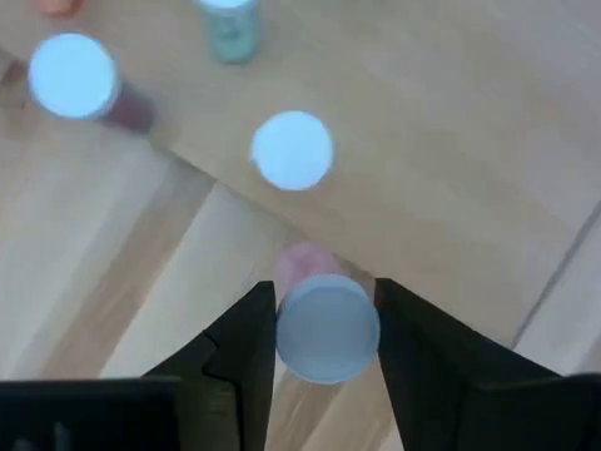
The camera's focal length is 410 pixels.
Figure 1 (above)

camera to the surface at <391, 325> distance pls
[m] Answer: 0.090 m.
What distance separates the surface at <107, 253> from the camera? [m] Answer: 0.230 m.
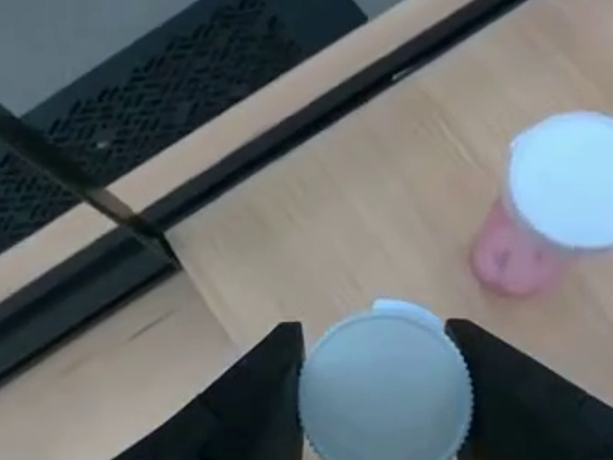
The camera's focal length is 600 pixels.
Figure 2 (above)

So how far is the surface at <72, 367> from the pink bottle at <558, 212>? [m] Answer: 0.177 m.
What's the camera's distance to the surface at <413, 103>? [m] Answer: 0.179 m.
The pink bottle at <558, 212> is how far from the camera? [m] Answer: 0.104 m.
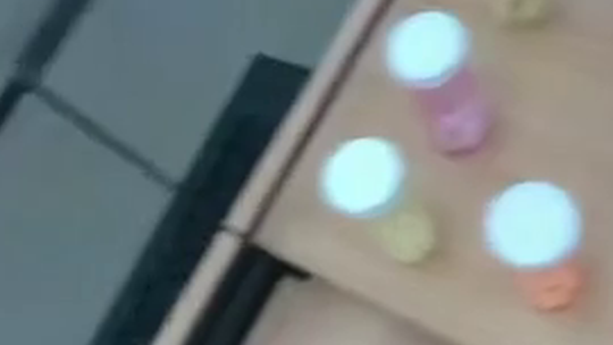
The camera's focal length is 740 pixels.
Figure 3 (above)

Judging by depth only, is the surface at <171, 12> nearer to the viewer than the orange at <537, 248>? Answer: No.
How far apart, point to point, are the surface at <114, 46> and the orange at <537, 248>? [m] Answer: 1.670 m.
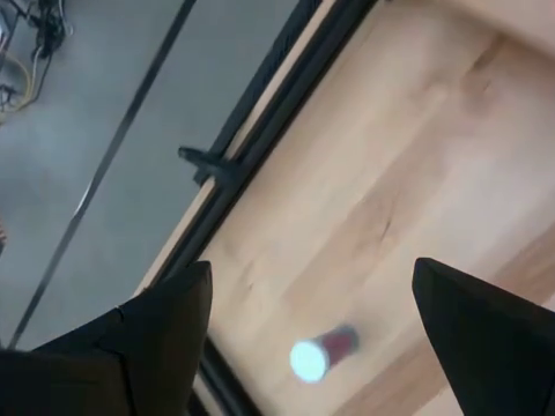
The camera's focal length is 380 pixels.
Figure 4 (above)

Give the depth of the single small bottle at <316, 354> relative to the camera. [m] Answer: 0.237 m.
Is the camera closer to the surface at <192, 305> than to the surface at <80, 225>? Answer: Yes.
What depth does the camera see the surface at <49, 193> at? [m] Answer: 2.285 m.
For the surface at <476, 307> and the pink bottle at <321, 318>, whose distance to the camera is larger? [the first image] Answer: The surface at <476, 307>.
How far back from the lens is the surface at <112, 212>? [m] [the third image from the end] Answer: 0.149 m.
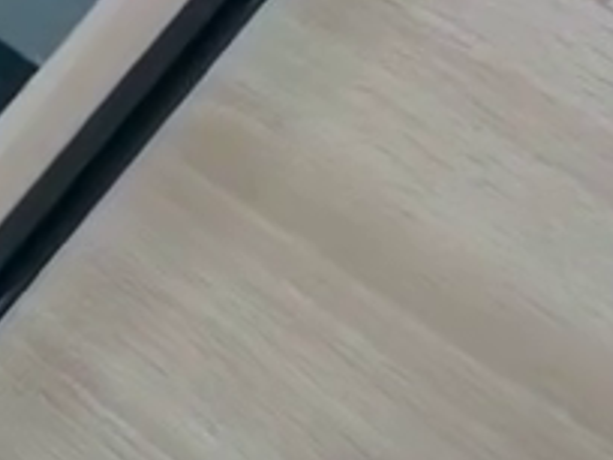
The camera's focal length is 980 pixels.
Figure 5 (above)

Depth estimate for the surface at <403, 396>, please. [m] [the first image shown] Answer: 0.084 m.
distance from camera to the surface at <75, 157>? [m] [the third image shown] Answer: 1.670 m.
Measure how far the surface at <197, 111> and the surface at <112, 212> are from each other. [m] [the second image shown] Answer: 0.408 m.
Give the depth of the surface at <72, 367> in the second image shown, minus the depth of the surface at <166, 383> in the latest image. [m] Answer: 0.052 m.
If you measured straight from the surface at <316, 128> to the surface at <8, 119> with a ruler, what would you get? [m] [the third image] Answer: 1.614 m.
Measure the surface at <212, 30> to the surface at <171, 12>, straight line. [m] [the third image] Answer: 0.135 m.
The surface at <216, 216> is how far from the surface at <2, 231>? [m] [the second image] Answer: 0.428 m.
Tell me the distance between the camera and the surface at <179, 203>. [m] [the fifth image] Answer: 0.172 m.
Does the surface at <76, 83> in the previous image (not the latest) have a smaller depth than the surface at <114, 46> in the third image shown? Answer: No.
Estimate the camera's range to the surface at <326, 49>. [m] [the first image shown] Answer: 0.194 m.
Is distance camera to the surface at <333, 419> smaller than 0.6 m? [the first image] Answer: Yes.
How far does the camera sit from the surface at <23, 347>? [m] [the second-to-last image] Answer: 2.344 m.
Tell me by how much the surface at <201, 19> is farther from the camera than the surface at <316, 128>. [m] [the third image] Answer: 1.339 m.
